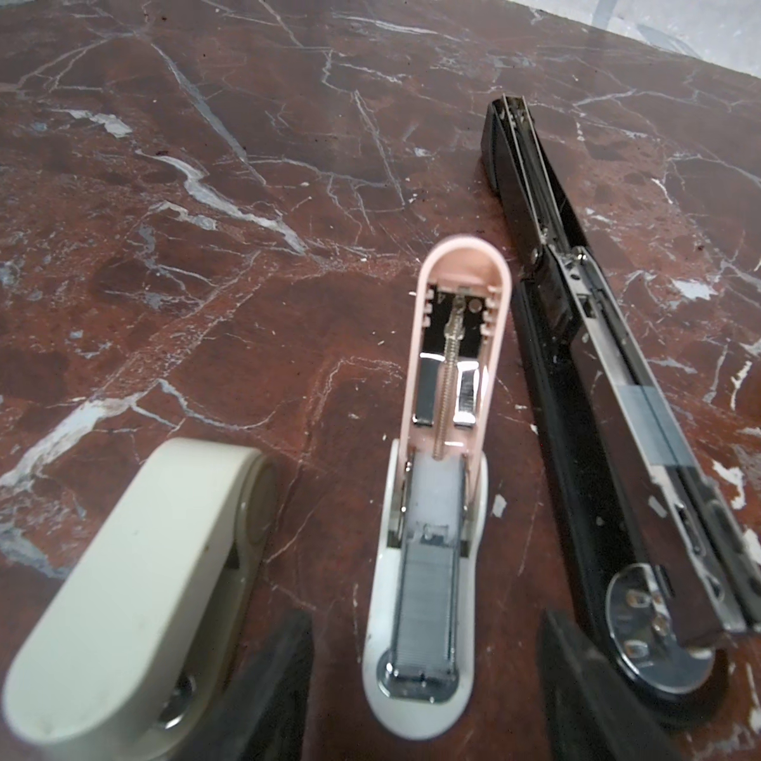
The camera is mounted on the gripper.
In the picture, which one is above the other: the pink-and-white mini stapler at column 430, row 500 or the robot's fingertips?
The pink-and-white mini stapler at column 430, row 500.
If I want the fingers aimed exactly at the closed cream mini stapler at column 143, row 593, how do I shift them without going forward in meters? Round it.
0.05 meters to the left, 0.02 meters up.
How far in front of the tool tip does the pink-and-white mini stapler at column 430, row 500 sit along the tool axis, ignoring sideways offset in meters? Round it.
Roughly 0.03 meters.
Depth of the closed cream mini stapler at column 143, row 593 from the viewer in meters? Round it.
Roughly 0.08 meters.
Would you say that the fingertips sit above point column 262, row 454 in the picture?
No.
